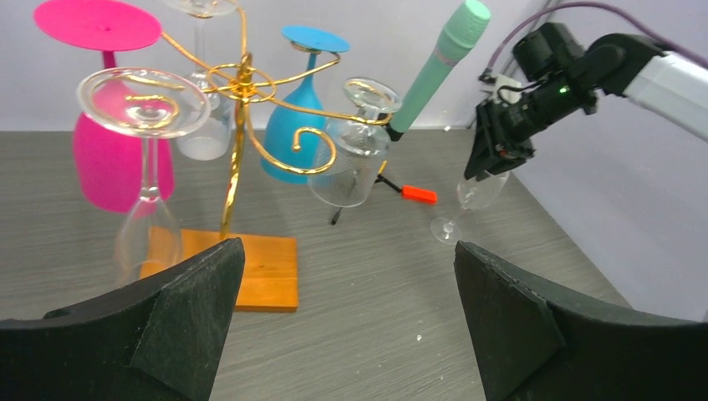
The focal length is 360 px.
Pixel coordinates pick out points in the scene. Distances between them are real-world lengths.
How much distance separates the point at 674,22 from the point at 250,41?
2.600 ft

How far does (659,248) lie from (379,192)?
0.58 metres

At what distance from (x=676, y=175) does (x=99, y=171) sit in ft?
3.03

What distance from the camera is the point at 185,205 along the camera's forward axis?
1.928ft

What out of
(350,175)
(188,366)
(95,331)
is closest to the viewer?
(95,331)

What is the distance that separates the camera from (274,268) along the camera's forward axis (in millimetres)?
535

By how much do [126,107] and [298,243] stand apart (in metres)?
0.41

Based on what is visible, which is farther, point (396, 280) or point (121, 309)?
point (396, 280)

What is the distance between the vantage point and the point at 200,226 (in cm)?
56.9

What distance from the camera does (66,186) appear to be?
54.6 cm

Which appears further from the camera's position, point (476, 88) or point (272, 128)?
point (476, 88)

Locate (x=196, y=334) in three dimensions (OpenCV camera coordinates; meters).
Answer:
(-0.046, 0.039, 0.104)

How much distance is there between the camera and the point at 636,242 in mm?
756

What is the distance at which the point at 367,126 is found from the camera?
1.063ft

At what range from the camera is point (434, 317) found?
583 mm

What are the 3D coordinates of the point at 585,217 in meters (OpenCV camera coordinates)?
(0.546, 0.040, 0.843)

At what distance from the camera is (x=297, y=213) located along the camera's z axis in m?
0.65

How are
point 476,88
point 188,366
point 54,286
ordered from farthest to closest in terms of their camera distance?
1. point 476,88
2. point 54,286
3. point 188,366

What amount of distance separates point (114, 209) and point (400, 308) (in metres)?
0.42

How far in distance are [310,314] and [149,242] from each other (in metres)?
0.29

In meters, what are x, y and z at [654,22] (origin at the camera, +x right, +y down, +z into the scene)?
(0.584, -0.346, 0.696)

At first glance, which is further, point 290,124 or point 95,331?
point 290,124

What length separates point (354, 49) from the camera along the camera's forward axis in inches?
29.80
